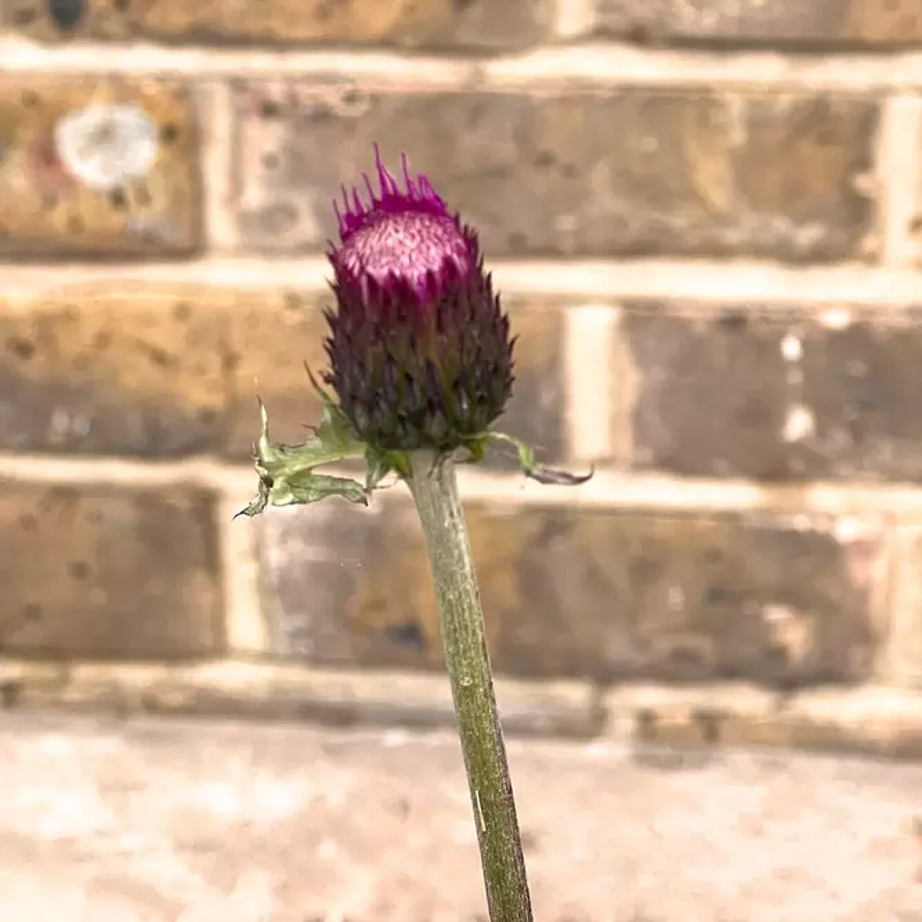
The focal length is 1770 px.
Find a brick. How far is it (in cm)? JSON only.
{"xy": [577, 166], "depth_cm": 59.7}
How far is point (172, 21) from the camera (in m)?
0.60
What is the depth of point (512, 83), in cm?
59.2
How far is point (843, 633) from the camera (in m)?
0.63
